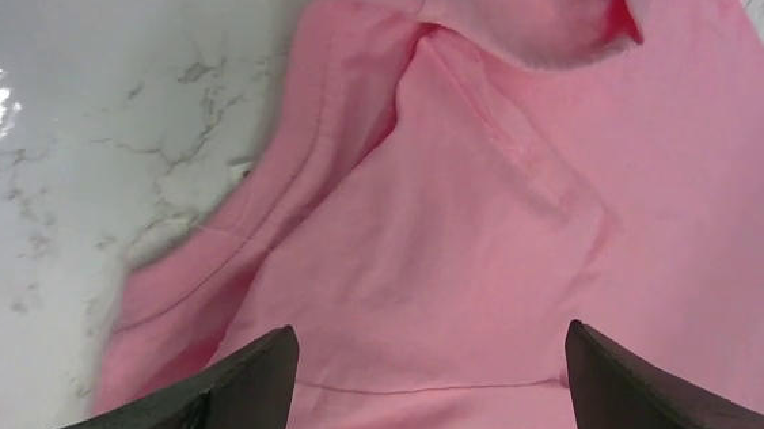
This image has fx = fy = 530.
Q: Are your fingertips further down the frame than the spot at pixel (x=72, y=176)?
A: Yes
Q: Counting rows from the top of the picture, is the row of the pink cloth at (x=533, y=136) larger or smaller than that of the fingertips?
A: Smaller
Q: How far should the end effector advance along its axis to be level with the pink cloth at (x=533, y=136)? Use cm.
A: 15.3 cm
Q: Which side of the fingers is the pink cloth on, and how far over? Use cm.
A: Right: 5.4 cm
